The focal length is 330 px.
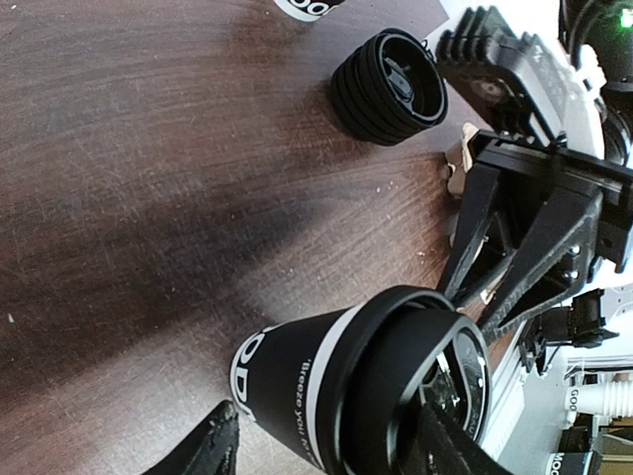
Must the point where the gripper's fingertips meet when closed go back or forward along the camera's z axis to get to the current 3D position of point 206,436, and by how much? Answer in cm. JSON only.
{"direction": "back", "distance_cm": 2.4}

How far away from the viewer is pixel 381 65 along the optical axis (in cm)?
21.5

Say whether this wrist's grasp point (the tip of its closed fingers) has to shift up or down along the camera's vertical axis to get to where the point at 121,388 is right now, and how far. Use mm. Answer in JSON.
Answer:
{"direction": "down", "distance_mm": 21}

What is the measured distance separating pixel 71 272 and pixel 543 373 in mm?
686

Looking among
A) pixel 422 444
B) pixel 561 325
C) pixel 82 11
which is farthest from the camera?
pixel 561 325

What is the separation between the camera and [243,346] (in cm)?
18.3

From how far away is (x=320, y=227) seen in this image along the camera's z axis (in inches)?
9.50

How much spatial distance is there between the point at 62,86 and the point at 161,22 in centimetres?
8.8

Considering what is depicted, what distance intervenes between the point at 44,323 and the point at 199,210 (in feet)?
0.361

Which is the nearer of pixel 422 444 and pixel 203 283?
pixel 422 444

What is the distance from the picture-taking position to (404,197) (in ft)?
1.016

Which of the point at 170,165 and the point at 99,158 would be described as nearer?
the point at 99,158

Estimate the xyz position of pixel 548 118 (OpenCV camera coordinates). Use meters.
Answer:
(0.078, -0.045, 0.093)

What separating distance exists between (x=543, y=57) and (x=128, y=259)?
0.667 ft

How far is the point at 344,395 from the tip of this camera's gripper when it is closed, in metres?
0.009

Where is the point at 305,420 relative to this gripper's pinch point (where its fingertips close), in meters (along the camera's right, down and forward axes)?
(-0.008, 0.006, 0.011)

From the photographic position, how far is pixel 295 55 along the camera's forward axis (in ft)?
0.837

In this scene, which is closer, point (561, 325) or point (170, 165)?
point (170, 165)

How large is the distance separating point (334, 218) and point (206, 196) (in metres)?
0.100

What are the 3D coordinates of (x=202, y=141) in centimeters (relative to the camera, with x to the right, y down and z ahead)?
(-7.8, -6.7, 19.4)

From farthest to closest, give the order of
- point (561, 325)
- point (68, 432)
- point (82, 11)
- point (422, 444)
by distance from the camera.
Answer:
point (561, 325)
point (82, 11)
point (68, 432)
point (422, 444)

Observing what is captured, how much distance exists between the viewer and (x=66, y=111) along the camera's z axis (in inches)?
5.53

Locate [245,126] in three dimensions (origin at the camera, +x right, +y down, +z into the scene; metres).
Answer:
(-0.055, -0.084, 0.215)

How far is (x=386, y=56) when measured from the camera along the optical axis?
0.803 ft

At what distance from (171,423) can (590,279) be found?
0.238 m

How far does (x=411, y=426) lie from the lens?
0.296 ft

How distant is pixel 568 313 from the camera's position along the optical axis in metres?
0.450
